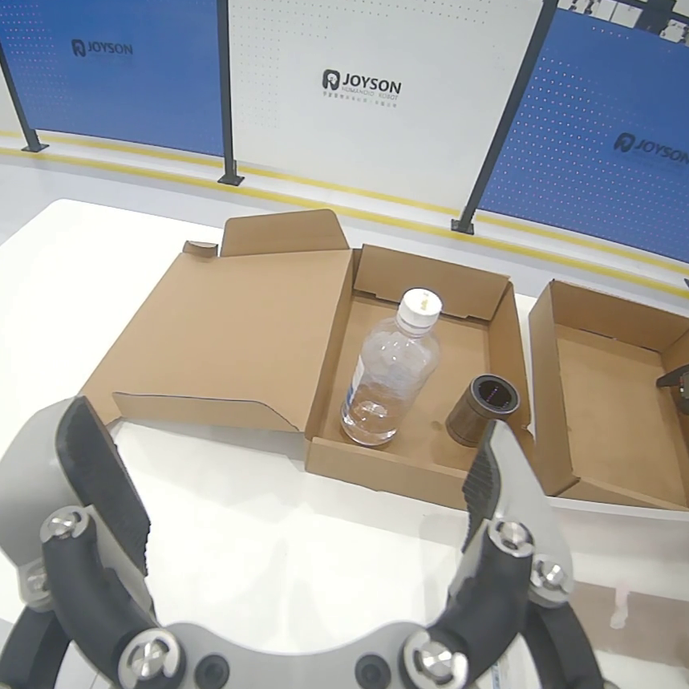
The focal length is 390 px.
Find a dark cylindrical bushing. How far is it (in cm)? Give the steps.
Pixel: (490, 395)
Edges: (452, 437), (507, 382)
Size in the image = sqrt((507 - 452)^2 + (437 - 382)^2) = 78 px
Physical size ≈ 8.1 cm
Distance = focal length * physical size / size in the image = 390 * 8.1 / 78 = 40.5 cm
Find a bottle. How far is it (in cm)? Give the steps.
Pixel: (398, 360)
Edges: (362, 347), (423, 384)
Size in the image = sqrt((423 - 362)^2 + (384 - 347)^2) = 71 px
Physical size ≈ 6.1 cm
Distance = focal length * physical size / size in the image = 390 * 6.1 / 71 = 33.5 cm
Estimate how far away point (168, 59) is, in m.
1.98
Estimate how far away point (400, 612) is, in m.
0.33
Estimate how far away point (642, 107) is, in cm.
158.0
